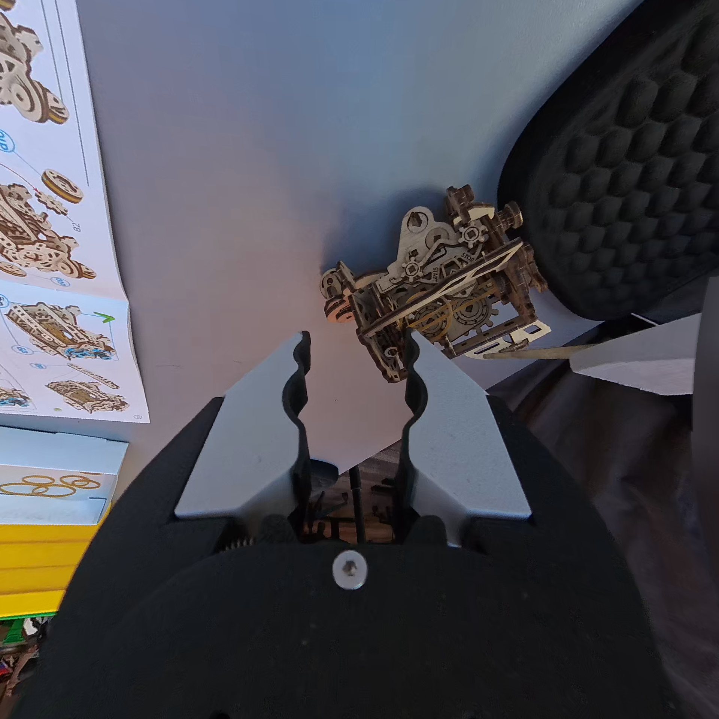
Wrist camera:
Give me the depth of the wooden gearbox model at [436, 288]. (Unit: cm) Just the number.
13

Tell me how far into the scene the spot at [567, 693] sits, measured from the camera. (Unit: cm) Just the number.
4

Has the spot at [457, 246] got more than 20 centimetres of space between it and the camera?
No.

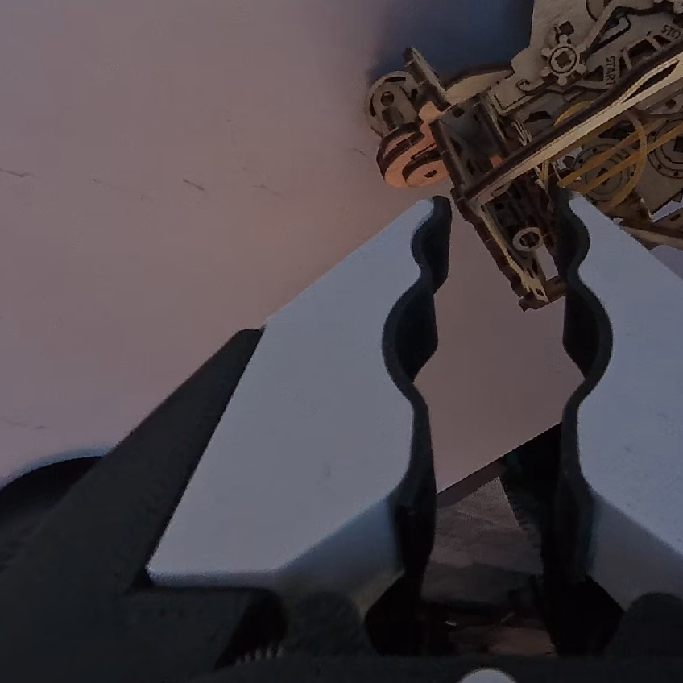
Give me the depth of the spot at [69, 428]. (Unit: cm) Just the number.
31

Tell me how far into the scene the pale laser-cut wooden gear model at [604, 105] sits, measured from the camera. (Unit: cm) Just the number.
12

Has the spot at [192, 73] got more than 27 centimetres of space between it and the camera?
No.

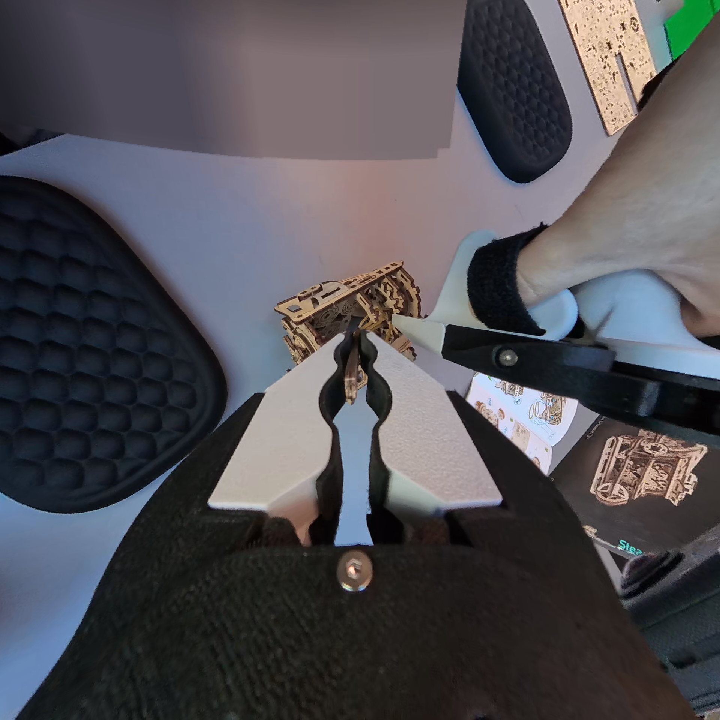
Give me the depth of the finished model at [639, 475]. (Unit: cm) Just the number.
29

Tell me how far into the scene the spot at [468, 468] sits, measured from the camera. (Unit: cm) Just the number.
7

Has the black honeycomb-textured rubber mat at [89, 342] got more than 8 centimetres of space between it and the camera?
Yes.

